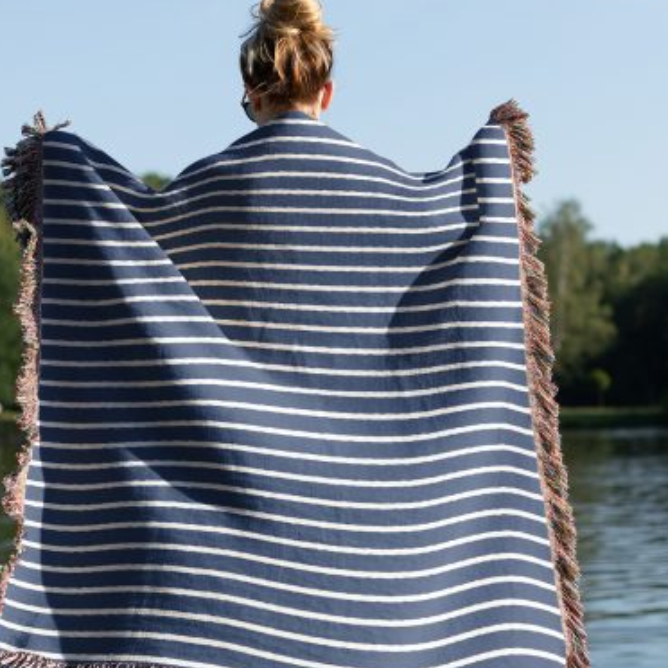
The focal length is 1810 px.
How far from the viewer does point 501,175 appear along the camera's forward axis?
4.91 m

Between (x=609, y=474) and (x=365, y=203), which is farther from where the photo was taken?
(x=609, y=474)

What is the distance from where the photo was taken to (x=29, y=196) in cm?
498

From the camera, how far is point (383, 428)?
4599mm

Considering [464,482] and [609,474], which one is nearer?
[464,482]

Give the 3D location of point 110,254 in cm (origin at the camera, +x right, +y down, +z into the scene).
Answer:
(-58, -21, 474)

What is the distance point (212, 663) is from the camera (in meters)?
4.38

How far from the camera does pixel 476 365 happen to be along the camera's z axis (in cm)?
472

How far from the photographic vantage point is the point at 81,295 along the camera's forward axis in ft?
15.6

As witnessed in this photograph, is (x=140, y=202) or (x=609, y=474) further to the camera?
(x=609, y=474)

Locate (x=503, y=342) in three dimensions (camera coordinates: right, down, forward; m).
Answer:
(0.44, 0.02, 4.77)

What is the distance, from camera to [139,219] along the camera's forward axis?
15.7ft

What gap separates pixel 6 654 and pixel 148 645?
0.37m

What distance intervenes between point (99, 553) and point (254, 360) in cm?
63

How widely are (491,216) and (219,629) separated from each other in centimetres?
132

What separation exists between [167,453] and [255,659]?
57 centimetres

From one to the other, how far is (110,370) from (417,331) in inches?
31.4

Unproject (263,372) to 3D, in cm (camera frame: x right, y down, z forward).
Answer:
(-18, 10, 459)

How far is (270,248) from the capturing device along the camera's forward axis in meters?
4.65

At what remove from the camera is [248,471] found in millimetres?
4487

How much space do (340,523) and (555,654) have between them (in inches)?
27.4
